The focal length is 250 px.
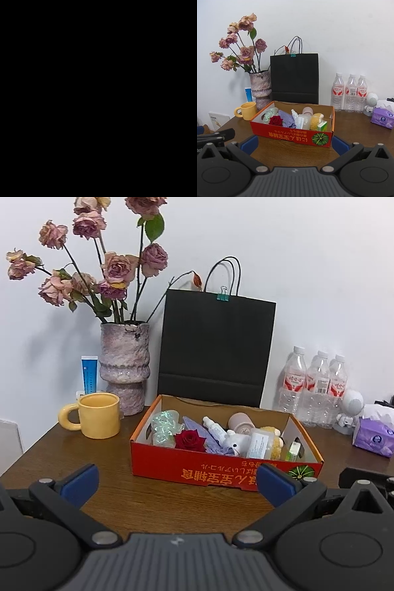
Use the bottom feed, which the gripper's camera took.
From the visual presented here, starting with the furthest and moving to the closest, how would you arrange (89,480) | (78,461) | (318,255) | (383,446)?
(318,255), (383,446), (78,461), (89,480)

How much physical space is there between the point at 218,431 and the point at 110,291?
1.238 ft

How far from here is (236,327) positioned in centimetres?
55.3

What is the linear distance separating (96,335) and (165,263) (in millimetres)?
335

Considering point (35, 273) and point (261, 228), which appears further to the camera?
point (35, 273)

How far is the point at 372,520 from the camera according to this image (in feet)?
0.182

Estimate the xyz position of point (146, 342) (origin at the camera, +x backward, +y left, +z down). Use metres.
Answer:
(-0.609, 0.128, -0.131)

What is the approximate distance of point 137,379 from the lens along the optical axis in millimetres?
608

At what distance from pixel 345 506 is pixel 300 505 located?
1.7 centimetres

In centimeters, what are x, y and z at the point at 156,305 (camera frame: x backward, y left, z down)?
(-65.5, 11.1, -24.6)

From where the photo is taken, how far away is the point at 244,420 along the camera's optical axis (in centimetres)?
56.4

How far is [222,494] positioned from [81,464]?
266mm

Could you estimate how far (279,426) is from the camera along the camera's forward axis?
604 millimetres

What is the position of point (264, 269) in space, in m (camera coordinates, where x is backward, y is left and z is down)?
(-0.614, -0.193, -0.346)

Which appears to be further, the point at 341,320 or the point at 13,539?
the point at 341,320

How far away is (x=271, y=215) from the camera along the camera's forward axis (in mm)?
557

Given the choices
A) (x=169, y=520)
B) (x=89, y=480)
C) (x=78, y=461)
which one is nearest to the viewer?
(x=89, y=480)

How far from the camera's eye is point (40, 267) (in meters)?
0.444

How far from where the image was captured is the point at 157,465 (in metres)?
0.395

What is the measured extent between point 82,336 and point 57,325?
0.329 ft

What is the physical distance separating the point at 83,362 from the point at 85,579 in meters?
0.650

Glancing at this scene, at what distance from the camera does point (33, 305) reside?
2.145ft

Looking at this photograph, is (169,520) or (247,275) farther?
(247,275)
